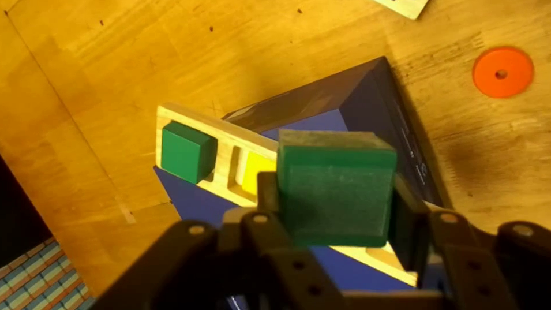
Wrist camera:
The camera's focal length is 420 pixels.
A puck slides from the orange disc @ (503, 66) horizontally toward the left border of the image. Will it go over the image's central vertical line?

yes

If this photo were flipped left-to-right, would the orange disc @ (503, 66) be to the right or left of the yellow block @ (255, 159)?

left

Suppose the photo is turned upside down. Does the green cube @ (188, 145) end up nearer the bottom than the orange disc @ (503, 66)?

no

